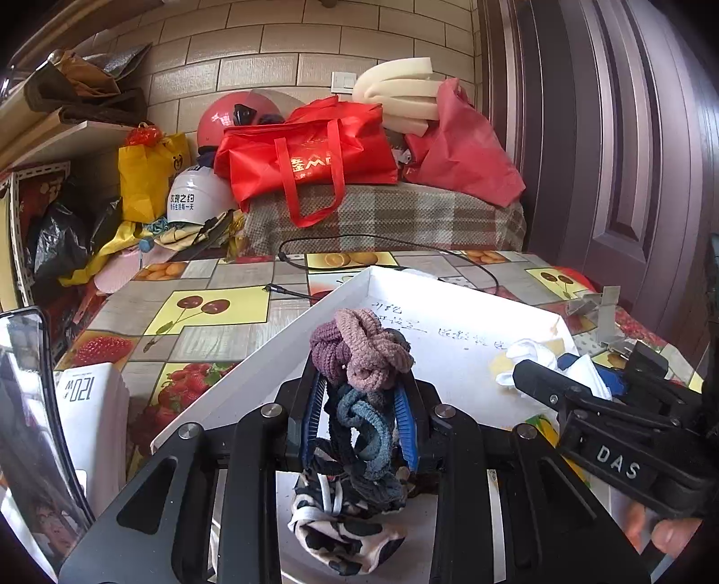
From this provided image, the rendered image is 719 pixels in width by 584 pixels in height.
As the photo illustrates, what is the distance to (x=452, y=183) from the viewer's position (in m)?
0.616

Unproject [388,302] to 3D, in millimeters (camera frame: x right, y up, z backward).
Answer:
(40, -10, -340)

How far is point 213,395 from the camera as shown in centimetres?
14.6

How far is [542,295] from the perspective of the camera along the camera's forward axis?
1.322ft

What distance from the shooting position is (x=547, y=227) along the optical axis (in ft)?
2.246

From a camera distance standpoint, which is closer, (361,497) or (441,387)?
(361,497)

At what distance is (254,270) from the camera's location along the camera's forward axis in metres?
0.433

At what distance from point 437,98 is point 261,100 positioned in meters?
0.460

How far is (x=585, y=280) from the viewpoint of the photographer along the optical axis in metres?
0.625

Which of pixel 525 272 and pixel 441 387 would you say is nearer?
pixel 441 387

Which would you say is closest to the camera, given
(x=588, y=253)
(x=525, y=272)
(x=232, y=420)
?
(x=232, y=420)

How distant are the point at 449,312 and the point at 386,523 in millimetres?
241

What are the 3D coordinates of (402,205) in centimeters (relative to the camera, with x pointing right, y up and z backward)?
(10.7, 20.6, -61.4)

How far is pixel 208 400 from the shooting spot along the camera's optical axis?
0.142m

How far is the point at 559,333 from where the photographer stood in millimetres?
247

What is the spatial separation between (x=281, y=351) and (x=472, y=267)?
41.1cm

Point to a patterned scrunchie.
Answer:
[346, 534]

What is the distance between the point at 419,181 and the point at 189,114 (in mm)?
793
